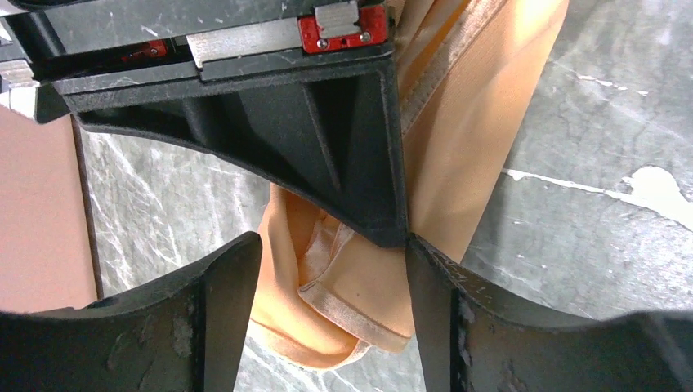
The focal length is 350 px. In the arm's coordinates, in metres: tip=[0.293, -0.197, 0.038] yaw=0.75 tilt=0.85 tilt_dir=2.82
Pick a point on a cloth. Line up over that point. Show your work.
Cloth: pixel (333, 302)
Where the gripper would land: (337, 236)
Gap right in the image ≈ 0.003 m
Gap up in the image ≈ -0.026 m
Image right, in the arm's axes = (cos(yaw), sin(yaw)) = (cos(0.75), sin(0.75)) = (0.732, 0.682)
Image up, in the arm's axes = (-sin(yaw), cos(yaw)) = (-0.682, 0.732)
Move = gap right × image right + gap up × image up = 0.003 × (0.732, 0.682) + (-0.026) × (-0.682, 0.732) = (0.020, -0.017) m
Target = tip + move = (0.293, -0.197) + (0.020, -0.017) = (0.313, -0.214) m
Length of the move = √(0.020² + (-0.017)²) = 0.026 m
Already lined up (within 0.02 m)? 0.026 ≥ 0.02, so no
